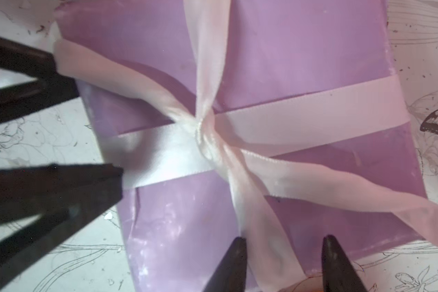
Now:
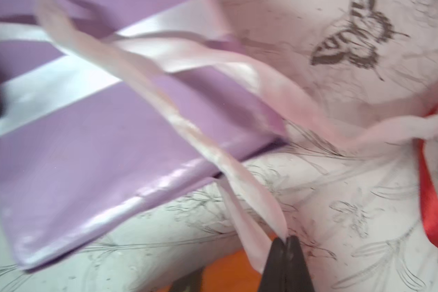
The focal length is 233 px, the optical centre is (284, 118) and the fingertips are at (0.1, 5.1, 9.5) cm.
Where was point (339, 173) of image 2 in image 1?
[414, 247]
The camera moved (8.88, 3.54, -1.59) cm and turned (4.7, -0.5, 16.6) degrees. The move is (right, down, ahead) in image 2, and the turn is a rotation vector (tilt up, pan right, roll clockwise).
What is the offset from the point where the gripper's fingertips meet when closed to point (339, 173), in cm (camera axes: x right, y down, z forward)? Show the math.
Same point in image 1: (414, 247)
Lens distortion: small
Corrected for the turn = (414, 247) rotated by (-4.7, 0.5, -16.6) degrees = (458, 228)
Disparity in x = 458 − 339 = 119 px
Pixels from centre = 458 − 284 = 174 px
Depth = (focal length × move right − pixels from centre × move ahead) / disparity = (233 × 8.88 − 174 × (-1.59)) / 119 = (2069.04 − (-276.66)) / 119 = 2345.7 / 119 = 19.7 cm
Right of the camera ≈ 4.7 cm
Down from the camera ≈ 4.3 cm
From the fingertips = (right, down, depth) − fingertips = (4.7, 4.3, 19.7) − (0.1, 5.1, 9.5) = (4.6, -0.8, 10.2) cm
Between the fingers? no
